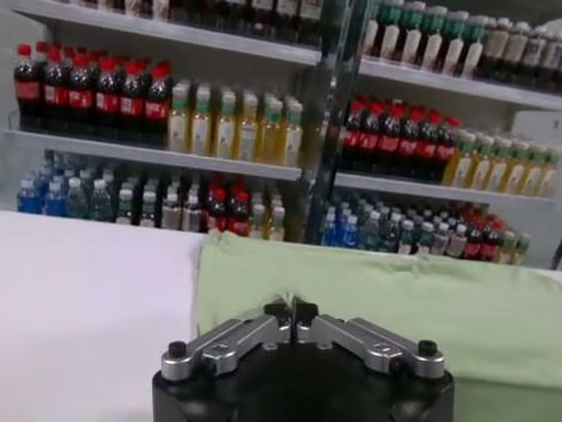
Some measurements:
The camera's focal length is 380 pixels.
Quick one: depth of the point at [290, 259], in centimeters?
Somewhere near 47.8 centimeters.
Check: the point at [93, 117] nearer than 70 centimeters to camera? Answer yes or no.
no
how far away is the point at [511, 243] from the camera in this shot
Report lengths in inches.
It's 57.4 inches away.
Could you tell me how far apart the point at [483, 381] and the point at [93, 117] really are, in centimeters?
Looks like 114.5 centimeters.
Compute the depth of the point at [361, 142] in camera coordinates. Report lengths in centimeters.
Its depth is about 126.3 centimeters.
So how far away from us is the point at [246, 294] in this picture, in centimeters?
Roughly 39.6 centimeters from the viewpoint.
